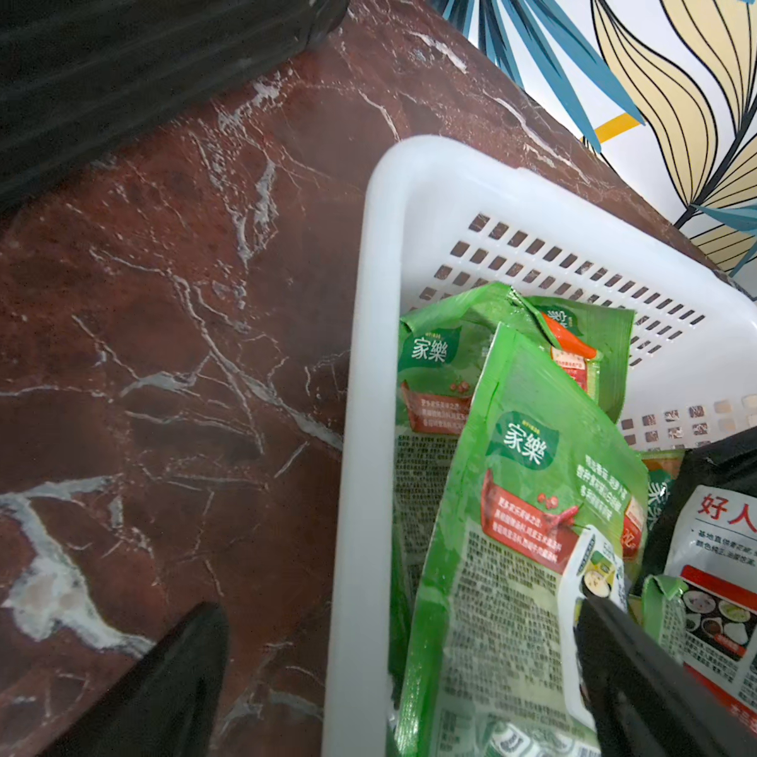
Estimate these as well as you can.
1. Ignoring left and right, is the green packet at x=548, y=477 up or down from the white perforated basket at x=468, y=222 in the picture?
down
2. Horizontally in the image, which side of the green packet at x=548, y=477 is the gripper on?
left
3. What's the horizontal direction, as seen in this image, that the white perforated basket at x=468, y=222 should be moved to line up with the gripper?
left
